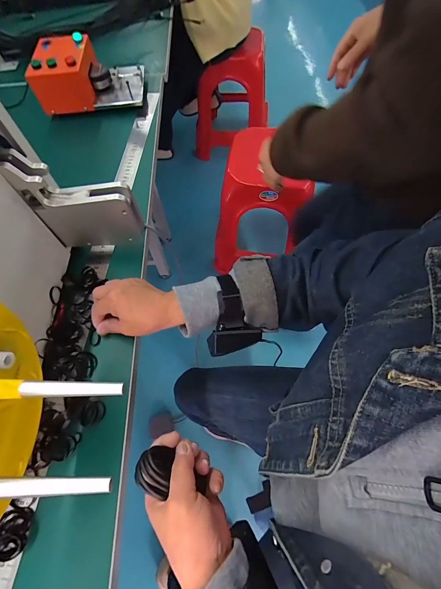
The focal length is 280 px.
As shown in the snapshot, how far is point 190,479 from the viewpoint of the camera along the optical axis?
249 millimetres

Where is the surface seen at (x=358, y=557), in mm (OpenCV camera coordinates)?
(86, 164, 177)

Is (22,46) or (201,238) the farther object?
(201,238)

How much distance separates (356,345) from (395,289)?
0.054 metres

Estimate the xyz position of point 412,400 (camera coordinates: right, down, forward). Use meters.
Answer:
(0.104, 0.057, 0.153)

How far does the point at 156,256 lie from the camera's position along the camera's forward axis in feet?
3.953

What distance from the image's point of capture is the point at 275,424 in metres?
0.288

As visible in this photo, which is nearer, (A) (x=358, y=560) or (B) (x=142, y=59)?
(A) (x=358, y=560)

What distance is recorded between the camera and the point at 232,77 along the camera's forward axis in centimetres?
135.7

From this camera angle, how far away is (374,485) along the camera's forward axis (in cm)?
19.9

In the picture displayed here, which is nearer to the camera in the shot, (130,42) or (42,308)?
(42,308)

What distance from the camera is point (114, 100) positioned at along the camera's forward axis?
64.2cm

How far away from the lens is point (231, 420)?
554 millimetres

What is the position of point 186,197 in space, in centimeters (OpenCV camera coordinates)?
(-22.7, -64.8, 189.9)

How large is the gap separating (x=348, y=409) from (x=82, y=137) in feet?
2.506

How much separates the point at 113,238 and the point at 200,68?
4.237ft

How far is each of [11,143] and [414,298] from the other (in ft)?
1.470

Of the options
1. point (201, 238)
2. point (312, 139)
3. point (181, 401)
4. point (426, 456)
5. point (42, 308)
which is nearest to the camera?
point (426, 456)

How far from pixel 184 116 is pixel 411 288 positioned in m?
1.739

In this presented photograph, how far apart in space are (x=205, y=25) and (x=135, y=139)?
838 mm

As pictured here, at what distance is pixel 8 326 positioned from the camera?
0.243 m

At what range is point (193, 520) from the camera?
22.7 centimetres

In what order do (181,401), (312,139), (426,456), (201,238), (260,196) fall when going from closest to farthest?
(426,456) → (312,139) → (181,401) → (260,196) → (201,238)
